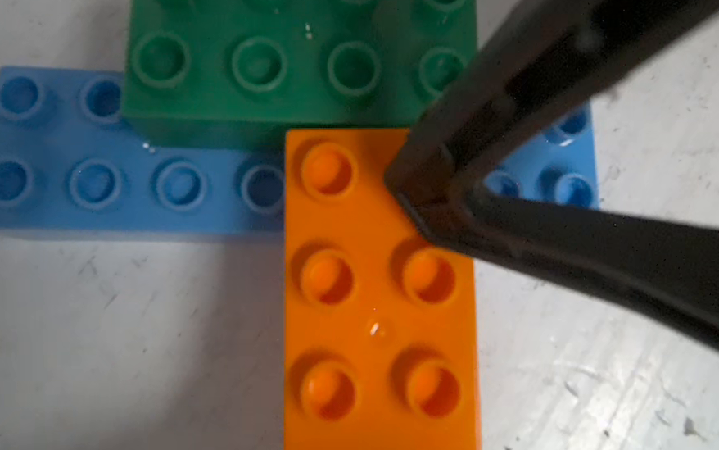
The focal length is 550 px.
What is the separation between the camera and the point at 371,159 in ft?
0.310

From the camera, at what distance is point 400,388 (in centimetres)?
9.0

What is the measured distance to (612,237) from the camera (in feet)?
0.221

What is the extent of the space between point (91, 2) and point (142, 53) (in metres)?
0.054

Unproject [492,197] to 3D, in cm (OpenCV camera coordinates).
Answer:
(1.9, -0.4, 7.8)

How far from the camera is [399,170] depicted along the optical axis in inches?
3.24

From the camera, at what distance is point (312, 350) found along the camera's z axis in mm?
90

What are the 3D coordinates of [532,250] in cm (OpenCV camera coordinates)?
(2.3, 0.3, 7.4)

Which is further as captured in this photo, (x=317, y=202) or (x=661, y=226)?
(x=317, y=202)

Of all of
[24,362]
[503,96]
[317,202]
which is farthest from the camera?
[24,362]

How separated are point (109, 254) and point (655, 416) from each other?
0.436 feet

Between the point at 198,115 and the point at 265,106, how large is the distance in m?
0.012

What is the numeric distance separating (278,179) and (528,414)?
7.7 cm

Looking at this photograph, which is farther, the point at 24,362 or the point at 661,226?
the point at 24,362

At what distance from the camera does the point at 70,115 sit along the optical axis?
111mm

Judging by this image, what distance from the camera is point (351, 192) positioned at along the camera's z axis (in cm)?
9.3

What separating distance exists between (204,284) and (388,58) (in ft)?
0.214

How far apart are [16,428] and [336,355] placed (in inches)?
3.11

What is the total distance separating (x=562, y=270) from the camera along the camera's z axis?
0.073 metres

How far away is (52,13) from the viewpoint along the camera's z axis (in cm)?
13.4

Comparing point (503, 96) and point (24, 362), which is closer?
point (503, 96)

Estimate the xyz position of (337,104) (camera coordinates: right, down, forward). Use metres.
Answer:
(-0.004, -0.021, 0.098)

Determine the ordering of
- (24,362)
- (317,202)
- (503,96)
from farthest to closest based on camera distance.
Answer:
(24,362)
(317,202)
(503,96)
